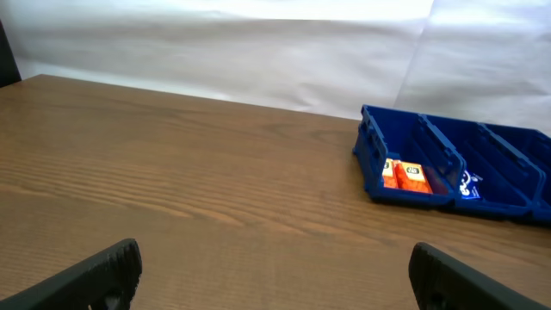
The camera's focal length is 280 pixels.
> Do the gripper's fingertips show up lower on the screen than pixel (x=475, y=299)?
no
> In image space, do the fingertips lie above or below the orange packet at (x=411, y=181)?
below
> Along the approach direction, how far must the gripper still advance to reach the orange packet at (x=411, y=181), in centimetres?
26.1 cm
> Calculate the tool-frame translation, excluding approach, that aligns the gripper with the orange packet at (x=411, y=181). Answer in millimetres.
right by 175 mm, down by 124 mm
